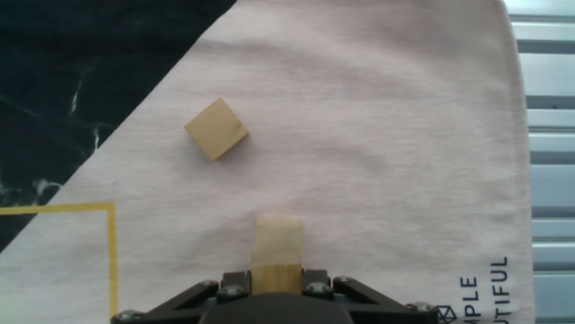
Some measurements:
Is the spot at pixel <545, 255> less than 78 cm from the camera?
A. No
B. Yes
B. Yes
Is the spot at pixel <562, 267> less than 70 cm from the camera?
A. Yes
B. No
A. Yes
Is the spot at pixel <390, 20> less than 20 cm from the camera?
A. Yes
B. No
B. No
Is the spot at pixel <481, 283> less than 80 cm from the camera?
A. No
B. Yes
B. Yes
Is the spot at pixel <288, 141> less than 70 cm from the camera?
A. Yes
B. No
A. Yes
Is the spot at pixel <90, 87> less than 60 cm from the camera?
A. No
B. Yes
B. Yes
